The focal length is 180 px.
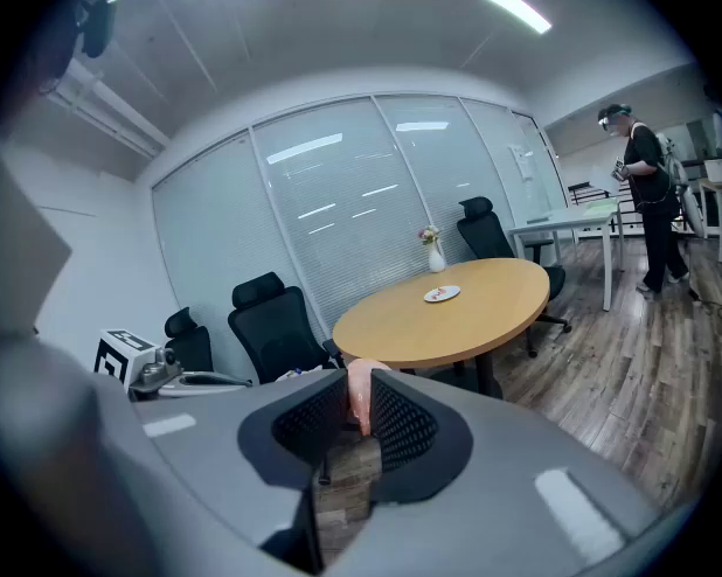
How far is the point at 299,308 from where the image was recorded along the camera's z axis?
1.146 meters

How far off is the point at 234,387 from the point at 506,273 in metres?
0.907

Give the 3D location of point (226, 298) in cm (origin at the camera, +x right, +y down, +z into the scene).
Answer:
(-103.2, 8.1, 115.6)

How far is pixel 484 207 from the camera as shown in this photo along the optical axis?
118.2cm

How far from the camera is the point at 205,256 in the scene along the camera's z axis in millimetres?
1091

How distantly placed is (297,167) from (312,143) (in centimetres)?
24.9

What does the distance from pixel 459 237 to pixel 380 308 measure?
3.488 ft

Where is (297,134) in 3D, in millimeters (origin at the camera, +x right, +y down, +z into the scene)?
(-508, -1227, 1087)

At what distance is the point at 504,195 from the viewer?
4.628 ft

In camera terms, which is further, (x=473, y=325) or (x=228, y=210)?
(x=228, y=210)

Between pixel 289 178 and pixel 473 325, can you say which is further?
pixel 289 178

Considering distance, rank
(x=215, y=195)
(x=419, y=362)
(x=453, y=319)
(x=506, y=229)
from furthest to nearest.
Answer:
(x=506, y=229), (x=215, y=195), (x=453, y=319), (x=419, y=362)

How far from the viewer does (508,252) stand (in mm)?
1203

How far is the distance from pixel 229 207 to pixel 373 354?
143.6 cm

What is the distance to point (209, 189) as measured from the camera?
1029 mm

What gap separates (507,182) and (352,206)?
5.714 feet

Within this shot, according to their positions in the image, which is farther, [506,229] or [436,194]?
[506,229]

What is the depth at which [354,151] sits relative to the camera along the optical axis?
1173 millimetres

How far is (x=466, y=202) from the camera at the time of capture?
1.197m

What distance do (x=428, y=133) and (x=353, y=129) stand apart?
686 mm

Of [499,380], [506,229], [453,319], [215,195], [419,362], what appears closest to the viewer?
[419,362]

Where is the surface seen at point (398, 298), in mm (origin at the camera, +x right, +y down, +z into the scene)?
(198, 52, 909)

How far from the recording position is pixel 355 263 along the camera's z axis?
1.287 meters
